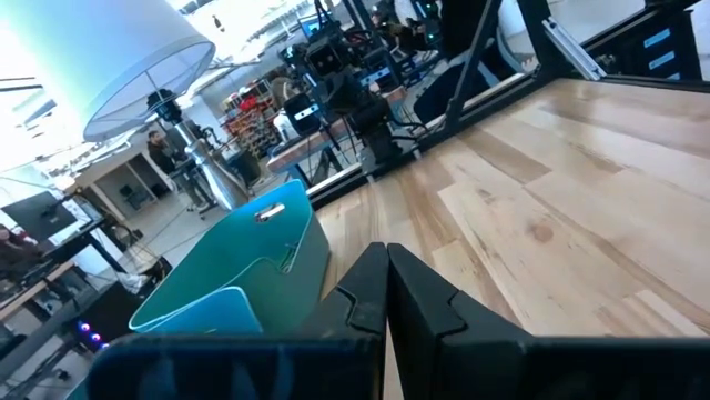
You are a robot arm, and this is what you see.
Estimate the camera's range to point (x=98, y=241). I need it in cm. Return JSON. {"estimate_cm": 394.8}
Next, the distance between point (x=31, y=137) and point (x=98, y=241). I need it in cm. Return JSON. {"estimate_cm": 151.9}
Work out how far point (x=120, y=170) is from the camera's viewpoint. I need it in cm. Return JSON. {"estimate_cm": 492.8}
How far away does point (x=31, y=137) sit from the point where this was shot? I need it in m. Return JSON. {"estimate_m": 4.140}
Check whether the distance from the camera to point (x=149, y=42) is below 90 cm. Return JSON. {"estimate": true}
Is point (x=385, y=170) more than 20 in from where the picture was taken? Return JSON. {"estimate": true}
